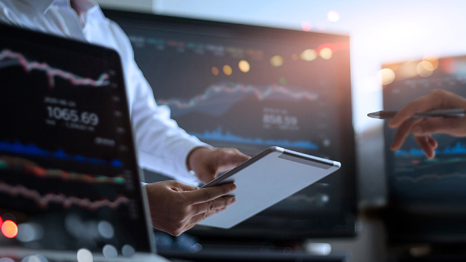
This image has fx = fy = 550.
Input: Work out how long the white tablet computer is. Measure in centimeters. Return JSON.
Output: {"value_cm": 24.0}
Input: The white tablet computer — depth (centimeters)? Return JSON.
Output: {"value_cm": 85.8}
